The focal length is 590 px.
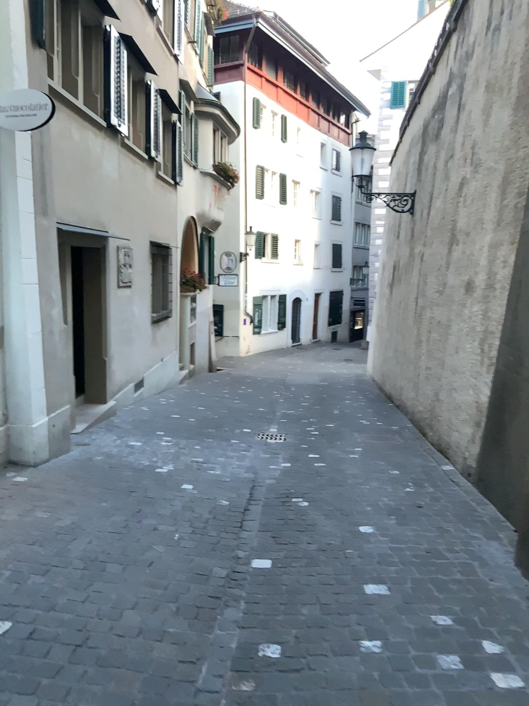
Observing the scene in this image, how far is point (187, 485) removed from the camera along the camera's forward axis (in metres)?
4.48

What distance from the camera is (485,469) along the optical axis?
4328mm

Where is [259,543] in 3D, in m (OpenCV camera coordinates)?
(-0.03, 1.14, 3.40)

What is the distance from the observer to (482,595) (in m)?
2.75

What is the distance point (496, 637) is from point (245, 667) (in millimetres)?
1036

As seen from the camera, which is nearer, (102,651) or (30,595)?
(102,651)

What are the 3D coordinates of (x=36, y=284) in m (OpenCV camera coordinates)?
(-1.86, -0.50, 4.81)

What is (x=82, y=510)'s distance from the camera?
3.75 m

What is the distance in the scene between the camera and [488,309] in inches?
183

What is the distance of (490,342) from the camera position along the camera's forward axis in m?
4.50

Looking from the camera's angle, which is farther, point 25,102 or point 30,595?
point 25,102

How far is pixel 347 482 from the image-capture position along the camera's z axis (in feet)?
15.2

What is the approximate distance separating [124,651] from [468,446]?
10.6 ft

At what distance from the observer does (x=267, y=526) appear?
367 centimetres

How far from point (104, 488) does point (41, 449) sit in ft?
2.78

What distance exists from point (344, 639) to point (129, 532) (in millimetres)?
1543

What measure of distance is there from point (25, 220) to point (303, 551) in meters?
3.25

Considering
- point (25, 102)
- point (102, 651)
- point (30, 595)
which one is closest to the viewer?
point (102, 651)

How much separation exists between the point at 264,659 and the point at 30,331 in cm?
336

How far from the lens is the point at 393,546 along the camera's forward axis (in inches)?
132

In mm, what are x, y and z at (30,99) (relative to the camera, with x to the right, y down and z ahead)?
(-1766, -1862, 4453)

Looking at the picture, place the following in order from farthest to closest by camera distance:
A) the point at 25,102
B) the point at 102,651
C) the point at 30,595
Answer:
1. the point at 25,102
2. the point at 30,595
3. the point at 102,651
